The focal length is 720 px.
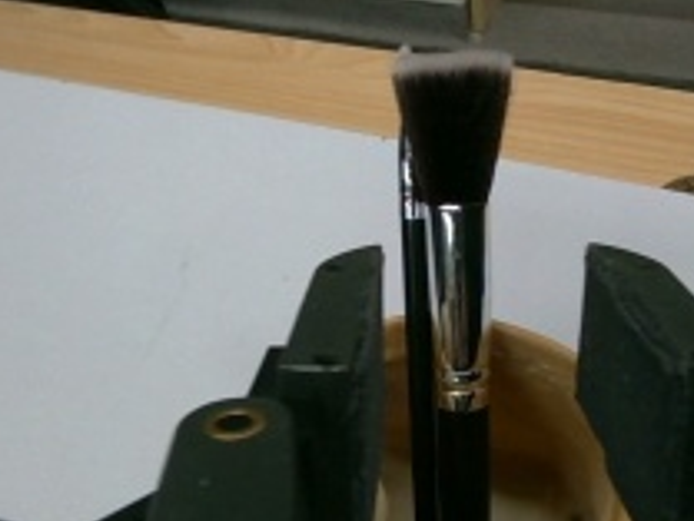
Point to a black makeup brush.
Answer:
(459,280)

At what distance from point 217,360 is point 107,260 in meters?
0.08

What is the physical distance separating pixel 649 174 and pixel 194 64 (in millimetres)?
275

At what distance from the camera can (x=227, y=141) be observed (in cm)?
35.6

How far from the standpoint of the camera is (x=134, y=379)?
0.885ft

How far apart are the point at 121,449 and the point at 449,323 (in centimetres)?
17.8

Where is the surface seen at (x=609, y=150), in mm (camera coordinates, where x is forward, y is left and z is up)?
(331, -125, 52)

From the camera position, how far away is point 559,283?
0.858ft

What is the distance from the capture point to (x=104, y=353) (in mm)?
281

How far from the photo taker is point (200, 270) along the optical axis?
301 mm

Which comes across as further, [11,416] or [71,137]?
[71,137]

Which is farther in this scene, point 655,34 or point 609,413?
point 655,34

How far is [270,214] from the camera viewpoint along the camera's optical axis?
12.42 inches

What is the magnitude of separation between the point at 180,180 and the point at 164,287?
0.07 meters

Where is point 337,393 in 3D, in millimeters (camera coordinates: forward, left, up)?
(77, 1, -14)

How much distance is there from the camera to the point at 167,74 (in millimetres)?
444

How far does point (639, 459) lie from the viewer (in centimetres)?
8.2

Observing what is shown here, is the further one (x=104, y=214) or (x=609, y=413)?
(x=104, y=214)
